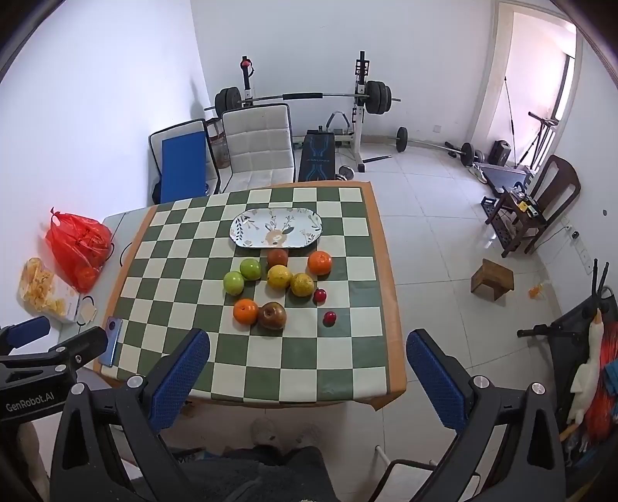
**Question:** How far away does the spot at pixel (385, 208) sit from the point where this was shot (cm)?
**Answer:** The depth is 171.8 centimetres.

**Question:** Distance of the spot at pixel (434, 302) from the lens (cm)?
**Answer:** Roughly 127.6 centimetres from the viewpoint.

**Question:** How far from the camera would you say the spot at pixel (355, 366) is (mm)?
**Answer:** Depth: 473 millimetres.

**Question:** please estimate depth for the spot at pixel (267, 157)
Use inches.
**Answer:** 51.3 inches, roughly.

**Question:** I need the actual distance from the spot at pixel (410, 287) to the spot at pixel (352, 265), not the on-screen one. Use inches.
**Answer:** 35.1 inches

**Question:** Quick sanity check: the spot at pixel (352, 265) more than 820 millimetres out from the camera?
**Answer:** no

